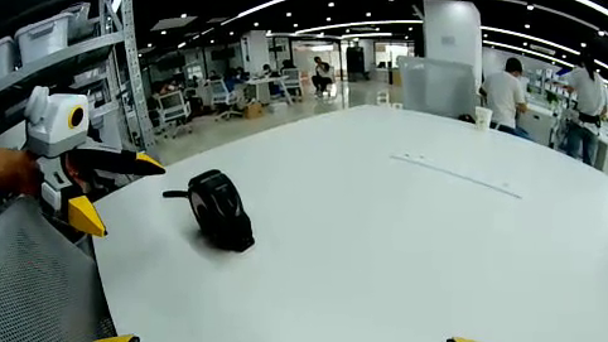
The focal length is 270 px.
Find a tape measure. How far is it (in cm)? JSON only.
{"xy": [220, 208], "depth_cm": 30.3}
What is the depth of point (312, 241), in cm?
31.9
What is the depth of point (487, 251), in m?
0.263
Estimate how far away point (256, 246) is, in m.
0.322
